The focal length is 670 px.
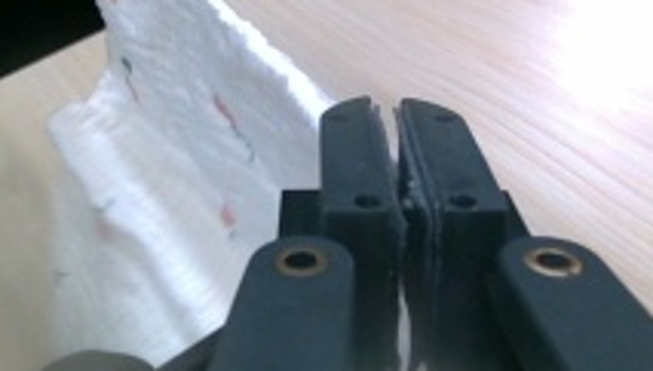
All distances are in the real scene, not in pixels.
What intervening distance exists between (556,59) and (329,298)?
1.514ft

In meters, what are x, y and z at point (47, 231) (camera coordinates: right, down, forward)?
(-0.188, 0.030, 0.454)

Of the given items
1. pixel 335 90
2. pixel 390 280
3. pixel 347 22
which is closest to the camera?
pixel 390 280

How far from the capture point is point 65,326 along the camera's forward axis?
39.3cm

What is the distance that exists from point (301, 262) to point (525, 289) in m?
0.02

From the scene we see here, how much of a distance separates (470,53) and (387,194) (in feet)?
1.48

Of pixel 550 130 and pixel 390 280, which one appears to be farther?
pixel 550 130

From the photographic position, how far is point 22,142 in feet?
1.75

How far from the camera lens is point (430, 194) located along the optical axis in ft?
0.27

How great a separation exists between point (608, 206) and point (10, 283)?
0.36m

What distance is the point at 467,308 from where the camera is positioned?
0.08m

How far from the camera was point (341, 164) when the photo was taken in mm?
88

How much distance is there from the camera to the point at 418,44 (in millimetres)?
527

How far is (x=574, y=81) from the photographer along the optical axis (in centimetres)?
46.2

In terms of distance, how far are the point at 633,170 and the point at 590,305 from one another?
371 mm

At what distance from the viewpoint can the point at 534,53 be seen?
492mm

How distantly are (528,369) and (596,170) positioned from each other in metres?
0.37

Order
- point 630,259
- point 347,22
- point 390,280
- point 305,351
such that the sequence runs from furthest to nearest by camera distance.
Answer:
point 347,22 → point 630,259 → point 390,280 → point 305,351

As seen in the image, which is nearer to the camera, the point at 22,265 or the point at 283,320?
the point at 283,320

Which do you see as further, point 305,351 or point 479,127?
point 479,127

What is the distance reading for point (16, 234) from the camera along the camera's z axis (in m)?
0.46

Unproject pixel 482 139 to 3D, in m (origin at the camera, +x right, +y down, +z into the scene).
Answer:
(0.103, -0.031, 0.438)

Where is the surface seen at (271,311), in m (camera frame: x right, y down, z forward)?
(-0.005, 0.011, 0.062)
